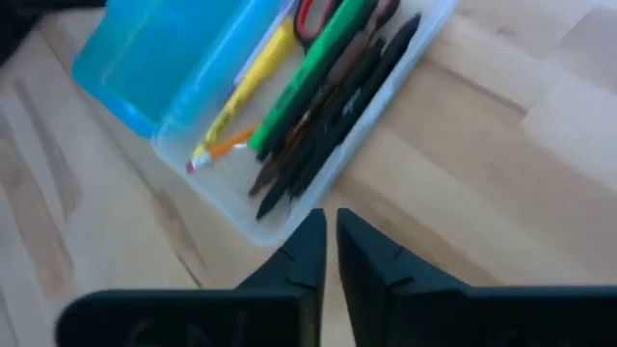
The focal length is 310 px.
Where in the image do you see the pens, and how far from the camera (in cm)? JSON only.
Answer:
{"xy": [318, 106], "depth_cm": 20.7}

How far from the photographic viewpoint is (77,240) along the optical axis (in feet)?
0.94

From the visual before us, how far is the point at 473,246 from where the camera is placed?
17.5 cm

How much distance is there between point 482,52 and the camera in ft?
0.65

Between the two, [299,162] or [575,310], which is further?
[299,162]

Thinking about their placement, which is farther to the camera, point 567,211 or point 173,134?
point 173,134

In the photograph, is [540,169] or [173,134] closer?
[540,169]

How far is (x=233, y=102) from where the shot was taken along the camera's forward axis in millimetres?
246

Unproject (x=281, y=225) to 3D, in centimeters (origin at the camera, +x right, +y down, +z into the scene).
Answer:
(-1.8, 3.6, 21.9)

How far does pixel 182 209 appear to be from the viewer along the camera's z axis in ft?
0.83

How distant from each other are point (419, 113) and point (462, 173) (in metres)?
0.05

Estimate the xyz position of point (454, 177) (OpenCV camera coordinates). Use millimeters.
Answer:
(88, 3, 187)

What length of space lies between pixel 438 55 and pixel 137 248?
0.28 metres

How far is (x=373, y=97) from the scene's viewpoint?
0.20 m

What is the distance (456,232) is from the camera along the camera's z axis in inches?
7.09

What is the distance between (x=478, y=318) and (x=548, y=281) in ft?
0.55

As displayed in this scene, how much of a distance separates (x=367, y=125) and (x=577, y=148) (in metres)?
0.12

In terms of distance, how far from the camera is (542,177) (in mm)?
171
